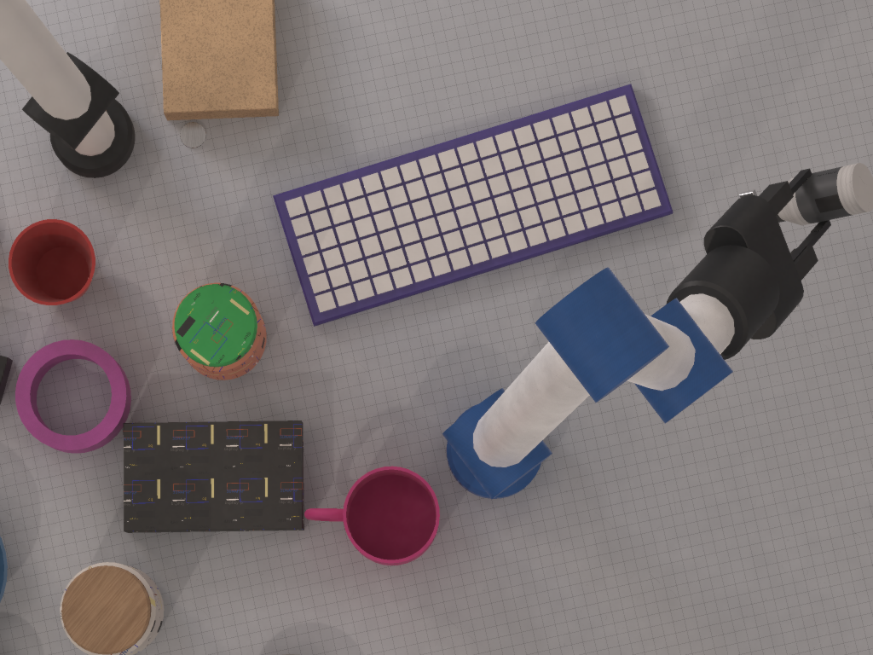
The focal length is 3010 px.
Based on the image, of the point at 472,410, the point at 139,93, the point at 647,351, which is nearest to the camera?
the point at 647,351

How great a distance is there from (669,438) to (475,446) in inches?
9.44

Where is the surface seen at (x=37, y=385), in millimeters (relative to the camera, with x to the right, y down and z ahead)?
(-377, 55, 2842)

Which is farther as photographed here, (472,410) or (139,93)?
(139,93)

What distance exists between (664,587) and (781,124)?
456 mm

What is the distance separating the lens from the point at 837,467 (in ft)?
9.351

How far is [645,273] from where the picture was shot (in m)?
2.868

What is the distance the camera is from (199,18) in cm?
284.7

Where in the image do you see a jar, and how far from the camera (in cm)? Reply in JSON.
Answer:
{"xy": [219, 331], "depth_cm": 273.8}

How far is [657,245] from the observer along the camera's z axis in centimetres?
287.1

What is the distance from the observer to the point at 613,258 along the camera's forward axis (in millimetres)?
2869

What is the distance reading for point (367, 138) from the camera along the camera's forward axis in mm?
2879

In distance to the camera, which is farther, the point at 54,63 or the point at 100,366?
the point at 100,366

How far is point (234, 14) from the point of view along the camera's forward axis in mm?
2848

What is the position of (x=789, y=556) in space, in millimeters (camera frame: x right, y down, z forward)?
(333, 216, 2841)

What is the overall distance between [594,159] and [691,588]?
416 mm

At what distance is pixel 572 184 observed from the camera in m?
2.862

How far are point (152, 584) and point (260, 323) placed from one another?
26.2cm

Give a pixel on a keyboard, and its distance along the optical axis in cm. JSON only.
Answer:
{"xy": [472, 205], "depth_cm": 285.9}
